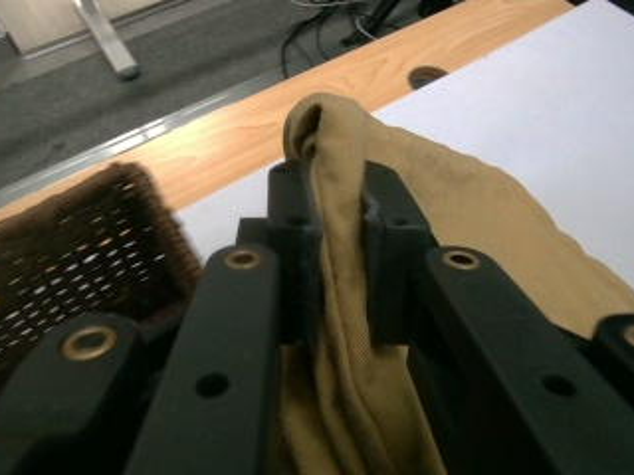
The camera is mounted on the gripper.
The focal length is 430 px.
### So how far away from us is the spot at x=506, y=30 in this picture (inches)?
20.2 in

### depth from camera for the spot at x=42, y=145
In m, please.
1.179 m

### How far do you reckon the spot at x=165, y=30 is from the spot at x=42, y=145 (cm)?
60.1 cm

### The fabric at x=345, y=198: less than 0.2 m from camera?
Yes

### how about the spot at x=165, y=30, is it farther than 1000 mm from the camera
Yes

